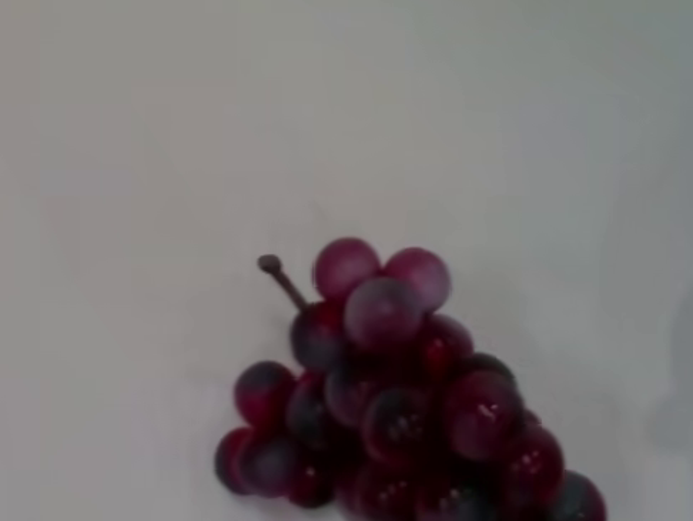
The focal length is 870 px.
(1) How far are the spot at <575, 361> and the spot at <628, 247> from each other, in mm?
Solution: 39 mm
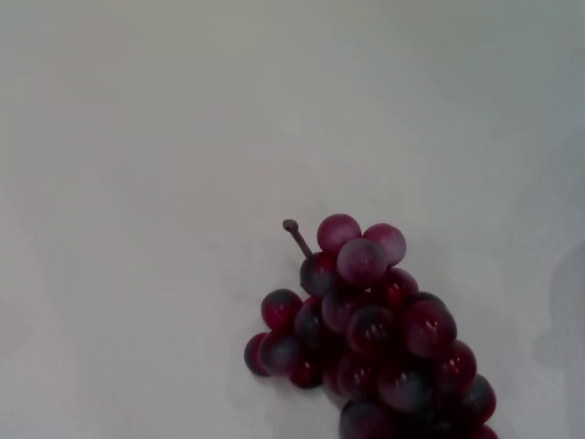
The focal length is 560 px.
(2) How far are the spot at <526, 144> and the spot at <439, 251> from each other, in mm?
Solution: 72 mm
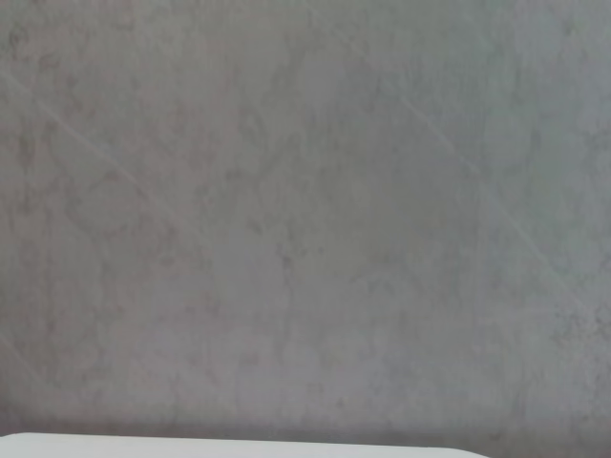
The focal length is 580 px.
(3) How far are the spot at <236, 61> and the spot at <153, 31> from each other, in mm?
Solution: 79 mm
